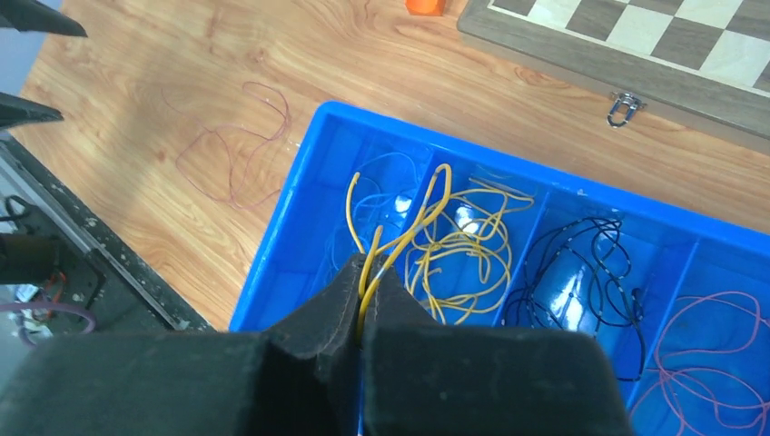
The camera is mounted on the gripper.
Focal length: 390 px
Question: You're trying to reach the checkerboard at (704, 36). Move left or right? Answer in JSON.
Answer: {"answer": "right"}

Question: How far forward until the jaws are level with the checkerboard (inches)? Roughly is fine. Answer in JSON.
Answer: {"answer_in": 7}

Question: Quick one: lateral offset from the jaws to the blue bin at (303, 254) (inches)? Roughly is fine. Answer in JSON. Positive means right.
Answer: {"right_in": -2}

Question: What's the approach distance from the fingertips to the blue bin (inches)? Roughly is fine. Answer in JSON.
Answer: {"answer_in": 4}

